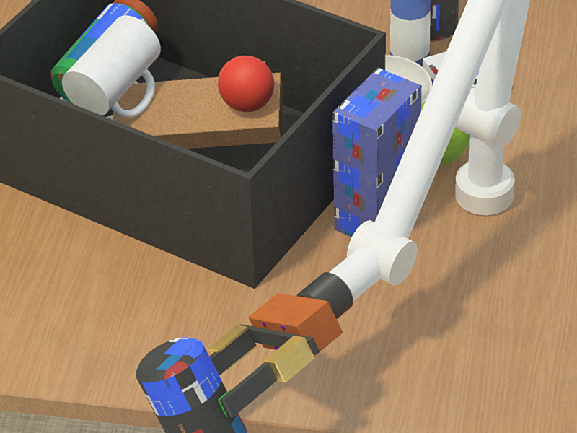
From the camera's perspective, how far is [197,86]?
2.973m

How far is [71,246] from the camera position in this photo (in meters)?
2.904

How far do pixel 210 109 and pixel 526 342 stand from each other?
0.483 m

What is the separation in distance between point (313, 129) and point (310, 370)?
0.931 feet

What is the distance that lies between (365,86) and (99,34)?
367 mm

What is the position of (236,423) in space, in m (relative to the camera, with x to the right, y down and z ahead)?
(-0.053, 0.215, 2.559)

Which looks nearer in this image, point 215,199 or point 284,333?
point 284,333

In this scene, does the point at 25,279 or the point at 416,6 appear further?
the point at 416,6

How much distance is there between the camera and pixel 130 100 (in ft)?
9.750

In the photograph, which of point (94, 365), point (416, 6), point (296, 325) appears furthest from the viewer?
point (416, 6)

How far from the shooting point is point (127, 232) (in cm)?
291.2

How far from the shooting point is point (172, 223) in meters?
2.854

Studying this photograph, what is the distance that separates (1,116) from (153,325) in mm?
322

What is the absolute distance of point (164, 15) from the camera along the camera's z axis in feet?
10.169

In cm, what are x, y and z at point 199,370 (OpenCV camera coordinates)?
(-9.1, 15.7, 252.0)

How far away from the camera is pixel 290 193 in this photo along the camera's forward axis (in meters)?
2.836

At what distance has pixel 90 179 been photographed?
2887mm
